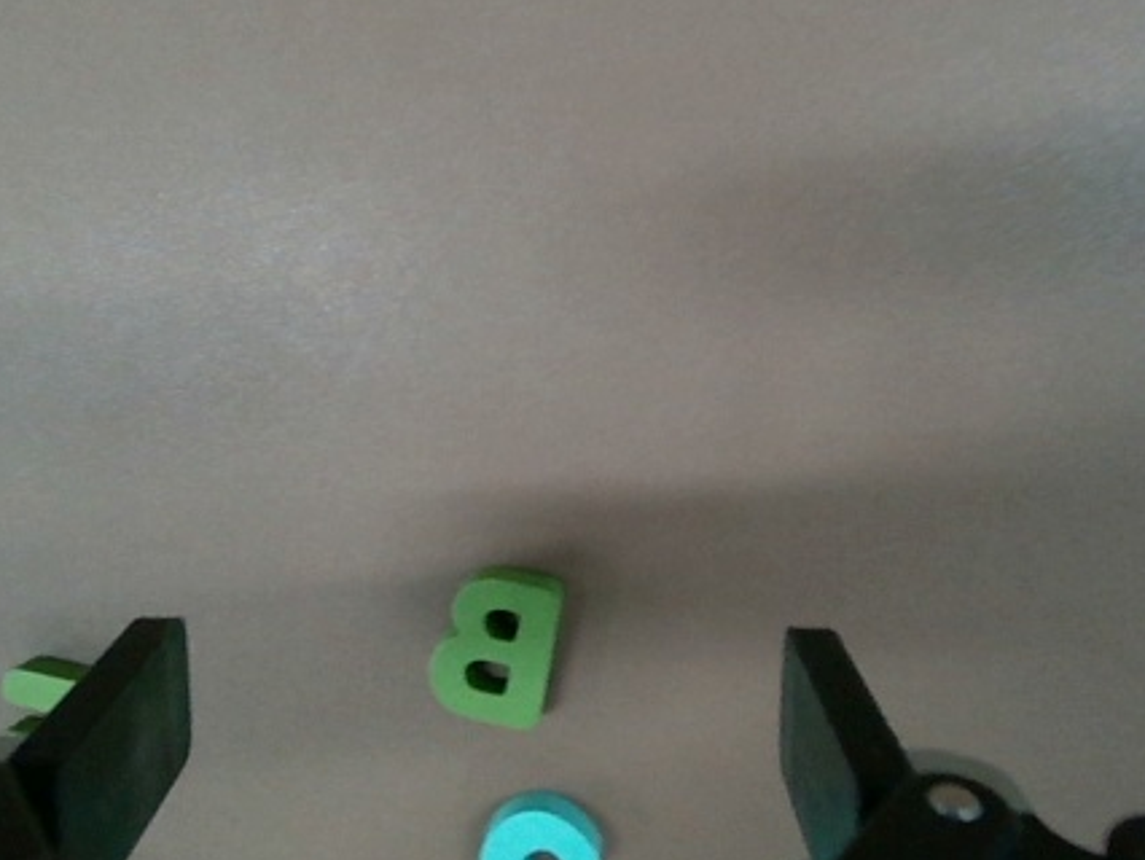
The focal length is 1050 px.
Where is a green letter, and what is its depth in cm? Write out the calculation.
Pixel: (493, 665)
Edges: (481, 722), (509, 568)
Size in pixels = √((509 - 481)² + (722 - 568)²) = 157 px
True size ≈ 3.3 cm
Distance from the camera = focal length × true size / size in pixels = 1050 × 3.3 / 157 = 22.1 cm
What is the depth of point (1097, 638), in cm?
20.8
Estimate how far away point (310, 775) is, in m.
0.229
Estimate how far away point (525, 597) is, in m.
0.213
